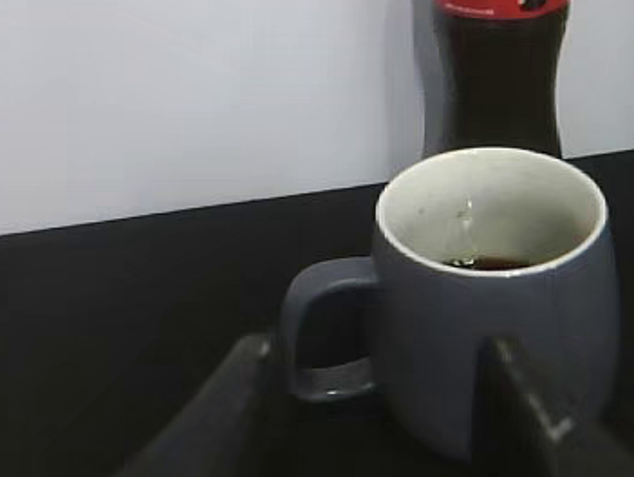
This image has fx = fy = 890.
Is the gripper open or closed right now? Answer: The gripper is open, with a gap between its two fingers.
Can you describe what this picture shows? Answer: A gray mug with a pale interior and some dark liquid inside sits on a black surface in front of a bottle of dark liquid with a red label, with a pale wall behind and two dark gripper fingers in the foreground.
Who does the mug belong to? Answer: I can't tell from the photo who owns the mug.
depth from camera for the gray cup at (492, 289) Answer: 27.7 cm.
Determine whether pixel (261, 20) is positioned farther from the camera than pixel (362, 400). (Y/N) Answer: Y.
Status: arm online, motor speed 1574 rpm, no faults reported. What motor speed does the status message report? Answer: 1574 rpm
